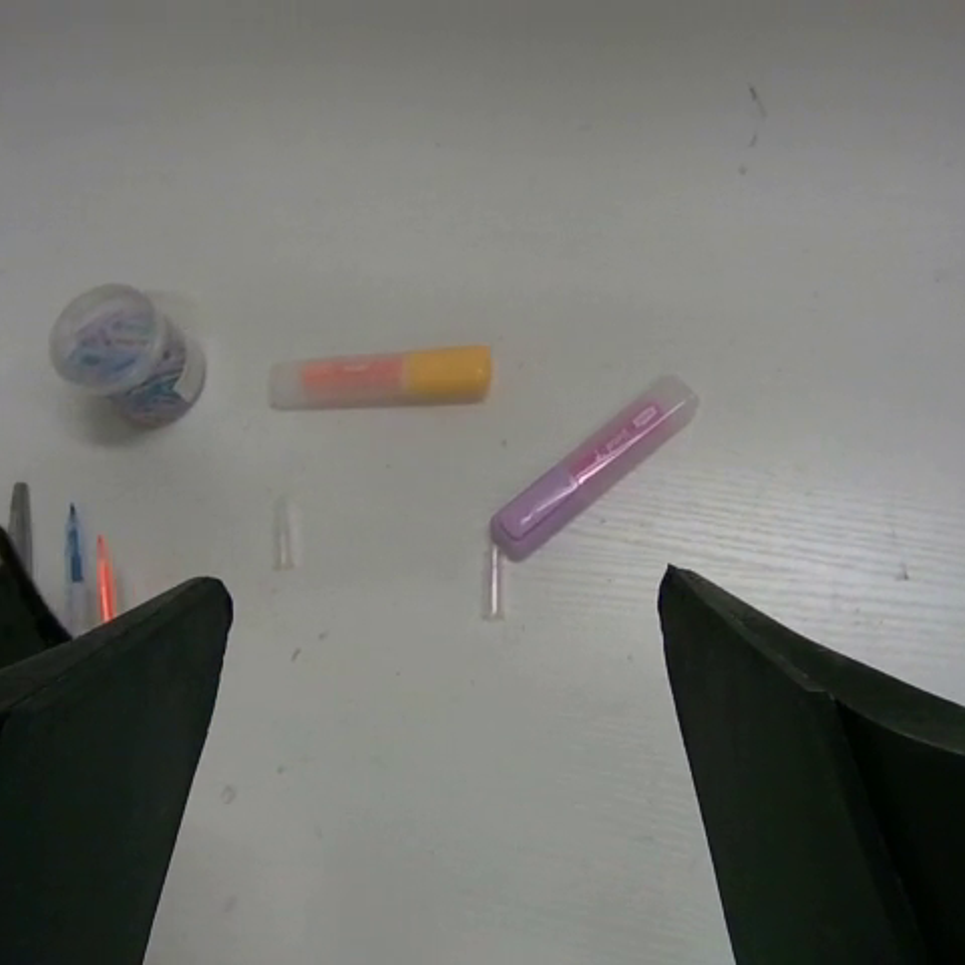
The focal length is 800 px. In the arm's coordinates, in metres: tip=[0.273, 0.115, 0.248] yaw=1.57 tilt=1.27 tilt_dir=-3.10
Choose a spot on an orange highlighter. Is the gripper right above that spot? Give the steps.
Orange highlighter: at (433, 376)
Spot straight below the gripper: (536, 719)
Offset right in the picture ≈ -0.043 m
Offset up in the picture ≈ 0.165 m
Picture right, in the arm's axes = (cos(yaw), sin(yaw)) = (cos(1.57), sin(1.57)) = (0.001, 1.000)
Picture up, in the arm's axes = (-sin(yaw), cos(yaw)) = (-1.000, 0.001)
Move = offset right * picture right + offset up * picture up = -0.043 * (0.001, 1.000) + 0.165 * (-1.000, 0.001) = (-0.165, -0.043) m
Target = tip + move = (0.273, 0.115) + (-0.165, -0.043) = (0.108, 0.072) m
Distance to move = sqrt((-0.165)^2 + (-0.043)^2) = 0.171 m
Lined up (within 0.02 m)? 0.171 >= 0.02, so no
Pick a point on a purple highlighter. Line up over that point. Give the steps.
Purple highlighter: at (664, 407)
Spot straight below the gripper: (536, 719)
Offset right in the picture ≈ 0.070 m
Offset up in the picture ≈ 0.142 m
Picture right, in the arm's axes = (cos(yaw), sin(yaw)) = (cos(1.57), sin(1.57)) = (0.001, 1.000)
Picture up, in the arm's axes = (-sin(yaw), cos(yaw)) = (-1.000, 0.001)
Move = offset right * picture right + offset up * picture up = 0.070 * (0.001, 1.000) + 0.142 * (-1.000, 0.001) = (-0.142, 0.070) m
Target = tip + move = (0.273, 0.115) + (-0.142, 0.070) = (0.131, 0.185) m
Distance to move = sqrt((-0.142)^2 + 0.070^2) = 0.158 m
Lined up to begin with (within 0.02 m)? 0.158 >= 0.02, so no
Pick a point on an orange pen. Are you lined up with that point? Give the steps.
Orange pen: at (101, 551)
Spot straight below the gripper: (536, 719)
Offset right in the picture ≈ -0.222 m
Offset up in the picture ≈ 0.089 m
Picture right, in the arm's axes = (cos(yaw), sin(yaw)) = (cos(1.57), sin(1.57)) = (0.001, 1.000)
Picture up, in the arm's axes = (-sin(yaw), cos(yaw)) = (-1.000, 0.001)
Move = offset right * picture right + offset up * picture up = -0.222 * (0.001, 1.000) + 0.089 * (-1.000, 0.001) = (-0.089, -0.222) m
Target = tip + move = (0.273, 0.115) + (-0.089, -0.222) = (0.184, -0.107) m
Distance to move = sqrt((-0.089)^2 + (-0.222)^2) = 0.239 m
Lined up (within 0.02 m)? 0.239 >= 0.02, so no
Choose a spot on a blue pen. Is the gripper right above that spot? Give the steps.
Blue pen: at (79, 592)
Spot straight below the gripper: (536, 719)
Offset right in the picture ≈ -0.232 m
Offset up in the picture ≈ 0.068 m
Picture right, in the arm's axes = (cos(yaw), sin(yaw)) = (cos(1.57), sin(1.57)) = (0.001, 1.000)
Picture up, in the arm's axes = (-sin(yaw), cos(yaw)) = (-1.000, 0.001)
Move = offset right * picture right + offset up * picture up = -0.232 * (0.001, 1.000) + 0.068 * (-1.000, 0.001) = (-0.068, -0.232) m
Target = tip + move = (0.273, 0.115) + (-0.068, -0.232) = (0.205, -0.117) m
Distance to move = sqrt((-0.068)^2 + (-0.232)^2) = 0.242 m
Lined up (within 0.02 m)? 0.242 >= 0.02, so no
